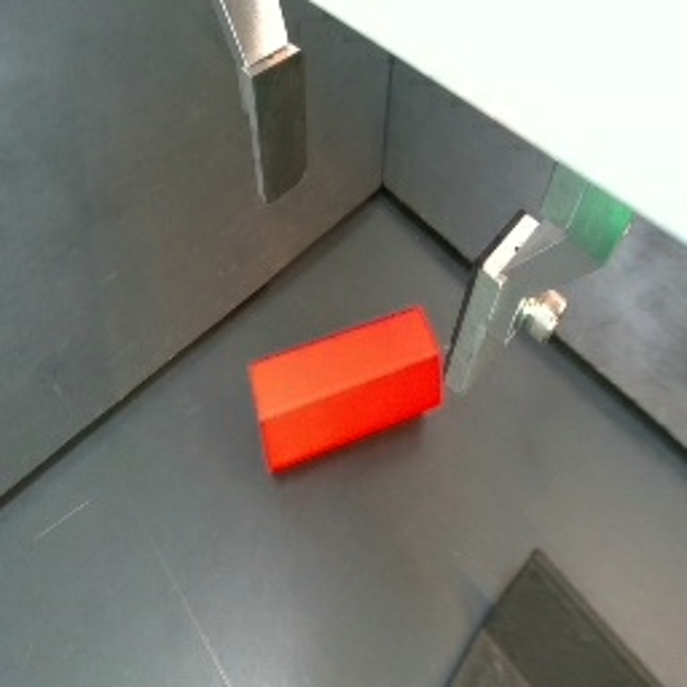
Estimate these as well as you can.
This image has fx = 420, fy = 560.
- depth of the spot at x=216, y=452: 0.248 m
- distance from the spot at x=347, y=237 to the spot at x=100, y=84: 0.178 m
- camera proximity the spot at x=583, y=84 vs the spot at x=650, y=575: the spot at x=583, y=84
